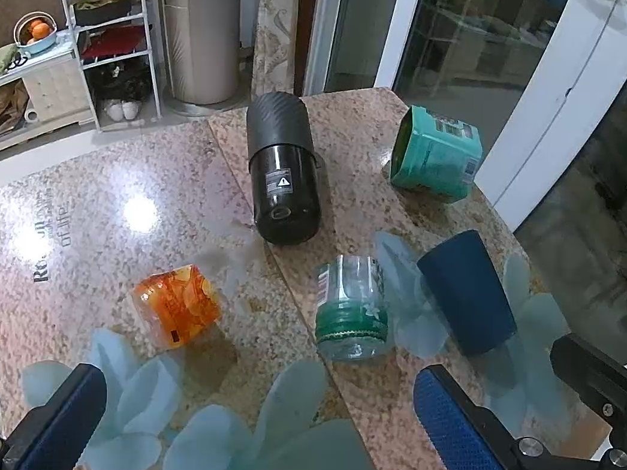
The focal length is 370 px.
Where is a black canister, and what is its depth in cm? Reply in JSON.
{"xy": [281, 157], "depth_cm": 36.9}
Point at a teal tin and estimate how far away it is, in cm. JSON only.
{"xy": [438, 152], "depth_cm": 37.6}
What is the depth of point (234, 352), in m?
0.340
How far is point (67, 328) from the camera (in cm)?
33.8
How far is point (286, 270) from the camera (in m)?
0.387
